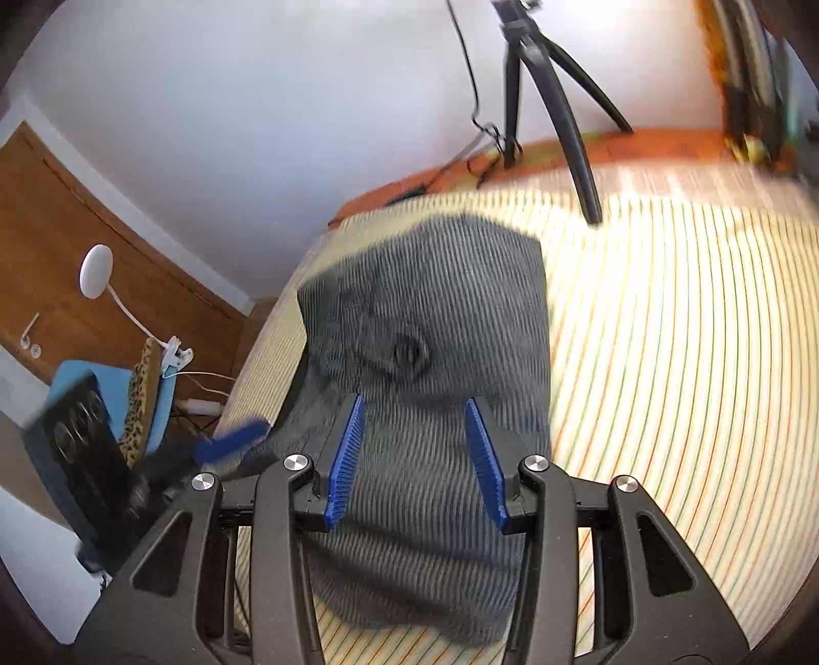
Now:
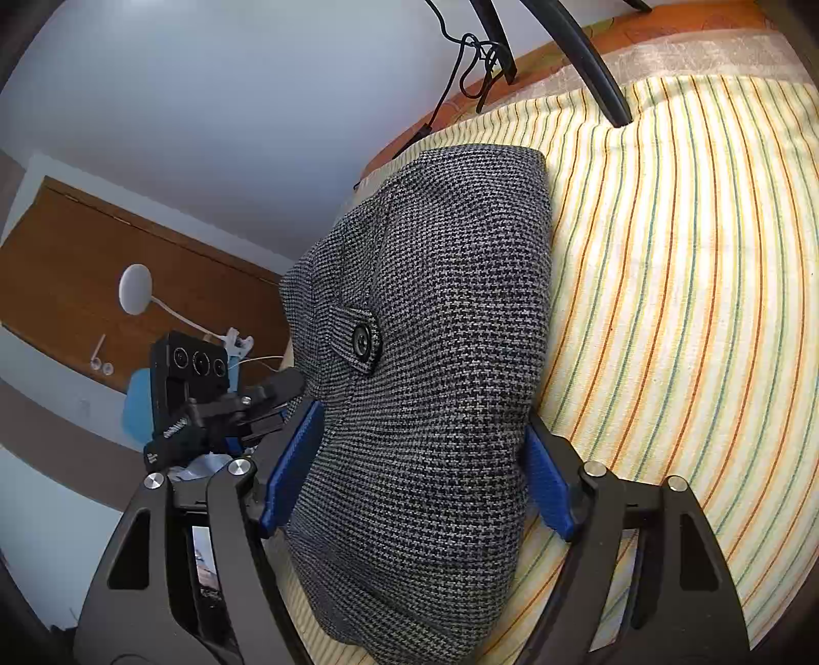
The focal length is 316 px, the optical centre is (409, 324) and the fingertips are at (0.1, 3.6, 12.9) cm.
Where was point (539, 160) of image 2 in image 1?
[539, 245]
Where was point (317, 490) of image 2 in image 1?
[357, 485]
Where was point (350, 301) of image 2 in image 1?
[385, 317]
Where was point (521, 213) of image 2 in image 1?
[536, 283]
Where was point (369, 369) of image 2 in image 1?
[413, 378]
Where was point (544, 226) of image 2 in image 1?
[542, 296]
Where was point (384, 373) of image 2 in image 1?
[427, 384]
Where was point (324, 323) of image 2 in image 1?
[353, 332]
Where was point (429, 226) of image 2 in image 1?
[471, 272]
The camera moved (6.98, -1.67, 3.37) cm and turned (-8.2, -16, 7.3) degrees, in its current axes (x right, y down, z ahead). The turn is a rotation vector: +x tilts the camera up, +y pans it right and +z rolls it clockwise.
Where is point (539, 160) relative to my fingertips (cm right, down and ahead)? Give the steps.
Same point in image 1: (539, 245)
Lens distortion: significant, but it mostly cancels in the depth
With the camera's turn undone = (539, 245) rotated by (8.2, 16, -7.3) degrees = (653, 148)
Shift in x = 653 - 539 = 114 px
Pixels from centre = 653 - 409 = 244 px
Depth = (focal length * move right - pixels from centre * move ahead) / shift = (316 * 6.98 - 244 * 3.37) / 114 = (2205.68 - 822.28) / 114 = 1383.4 / 114 = 12.1 cm
Right of the camera ≈ 6.0 cm
Down from the camera ≈ -7.5 cm
Offset = (right, down, depth) - fingertips = (6.0, -7.5, 12.1) - (0.1, 3.6, 12.9) = (5.9, -11.1, -0.8) cm
Would closing now pinch that exact spot? no
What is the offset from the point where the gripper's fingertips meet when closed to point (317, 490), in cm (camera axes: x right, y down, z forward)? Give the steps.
Same point in image 1: (357, 485)
Lens distortion: significant, but it mostly cancels in the depth
With the camera's turn undone = (357, 485) rotated by (8.2, 16, -7.3) degrees = (463, 431)
Shift in x = 463 - 317 = 146 px
Pixels from centre = 463 - 409 = 54 px
Depth = (focal length * move right - pixels from centre * move ahead) / shift = (316 * 6.98 - 54 * 3.37) / 146 = (2205.68 - 181.98) / 146 = 2023.7 / 146 = 13.9 cm
Right of the camera ≈ -4.7 cm
Down from the camera ≈ 8.4 cm
Offset = (right, down, depth) - fingertips = (-4.7, 8.4, 13.9) - (0.1, 3.6, 12.9) = (-4.8, 4.8, 1.0) cm
Would closing now pinch that exact spot? no
